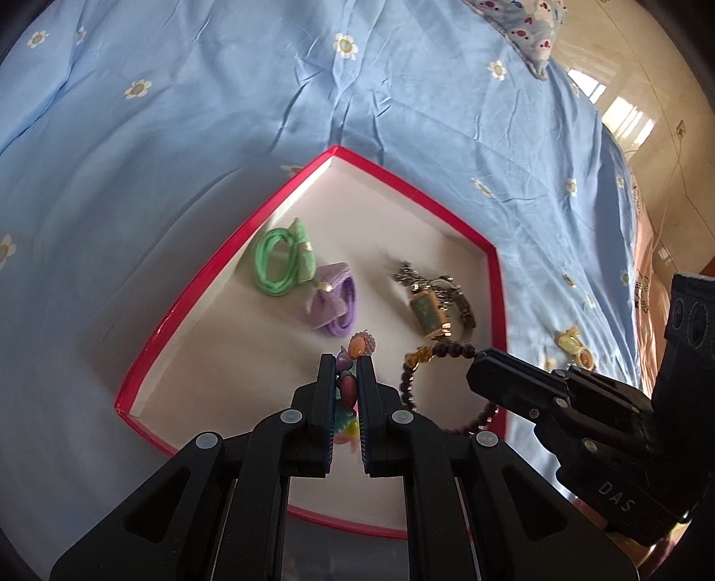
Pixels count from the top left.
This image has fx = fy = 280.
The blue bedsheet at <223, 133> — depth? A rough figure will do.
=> It's roughly 26 centimeters from the lens.
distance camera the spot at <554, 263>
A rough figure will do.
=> 37 centimeters, roughly.
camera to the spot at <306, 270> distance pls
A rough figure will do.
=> Roughly 17 centimeters.
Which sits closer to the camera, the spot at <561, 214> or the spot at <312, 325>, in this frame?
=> Should be the spot at <312, 325>.
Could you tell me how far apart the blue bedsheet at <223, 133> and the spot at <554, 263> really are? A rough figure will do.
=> Straight line: 53 centimeters.
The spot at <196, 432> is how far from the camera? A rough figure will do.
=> Estimated at 11 centimeters.
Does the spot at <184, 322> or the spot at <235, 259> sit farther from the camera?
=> Looks like the spot at <235, 259>.
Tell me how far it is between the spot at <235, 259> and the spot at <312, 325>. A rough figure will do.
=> I'd say 6 centimeters.
